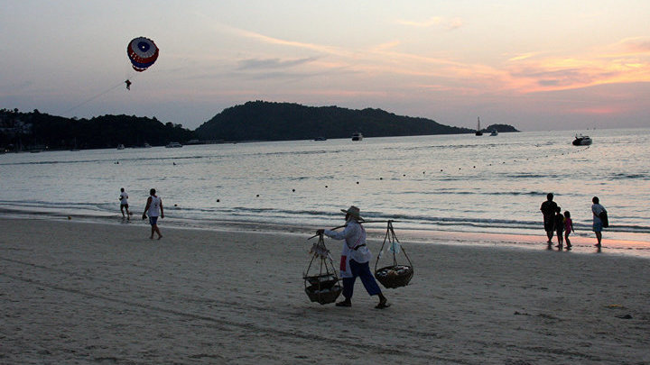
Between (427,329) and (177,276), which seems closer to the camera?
(427,329)

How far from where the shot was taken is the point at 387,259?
14.1m

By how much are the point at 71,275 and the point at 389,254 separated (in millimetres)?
7475

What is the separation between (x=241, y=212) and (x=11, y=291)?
2153 cm

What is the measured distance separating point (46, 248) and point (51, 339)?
941cm

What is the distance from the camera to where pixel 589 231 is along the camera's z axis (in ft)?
65.2

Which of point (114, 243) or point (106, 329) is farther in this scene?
point (114, 243)

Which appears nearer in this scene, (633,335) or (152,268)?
(633,335)

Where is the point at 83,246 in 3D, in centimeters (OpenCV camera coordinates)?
(-652, 173, 1611)

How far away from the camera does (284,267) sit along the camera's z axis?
43.0 ft

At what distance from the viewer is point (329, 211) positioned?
1210 inches

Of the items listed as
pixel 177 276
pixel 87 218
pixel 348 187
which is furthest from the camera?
pixel 348 187

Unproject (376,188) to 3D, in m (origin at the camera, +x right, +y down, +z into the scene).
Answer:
(4.07, 0.50, 46.78)

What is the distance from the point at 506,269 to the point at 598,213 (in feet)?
14.1

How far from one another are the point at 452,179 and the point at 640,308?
44.9 metres

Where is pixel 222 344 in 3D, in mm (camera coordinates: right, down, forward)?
(-1186, 1881, 6906)

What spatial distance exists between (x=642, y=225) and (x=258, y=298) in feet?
57.7

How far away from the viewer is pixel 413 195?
39625mm

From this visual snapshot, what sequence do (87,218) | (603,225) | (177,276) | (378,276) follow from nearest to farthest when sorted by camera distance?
(378,276) < (177,276) < (603,225) < (87,218)

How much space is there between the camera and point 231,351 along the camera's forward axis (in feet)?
21.9

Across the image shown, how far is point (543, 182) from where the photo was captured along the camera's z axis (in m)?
47.3

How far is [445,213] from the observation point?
92.3ft

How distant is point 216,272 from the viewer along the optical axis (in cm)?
1206
